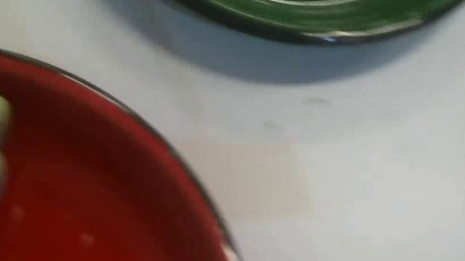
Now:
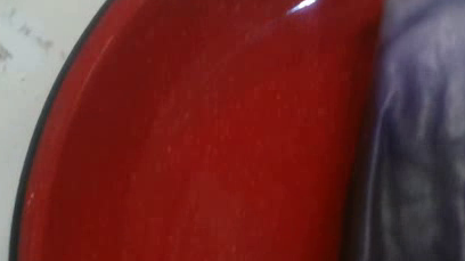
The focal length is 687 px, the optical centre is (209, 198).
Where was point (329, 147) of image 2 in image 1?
out of view
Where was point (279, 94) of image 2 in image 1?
out of view
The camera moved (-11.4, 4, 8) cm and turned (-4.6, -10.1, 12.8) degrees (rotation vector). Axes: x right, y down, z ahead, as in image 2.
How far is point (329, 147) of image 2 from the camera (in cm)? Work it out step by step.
Match in image 1: out of view, so can't triangulate
Estimated depth ≈ 21.0 cm
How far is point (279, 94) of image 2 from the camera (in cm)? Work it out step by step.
Match in image 1: out of view, so can't triangulate
Estimated depth ≈ 21.4 cm
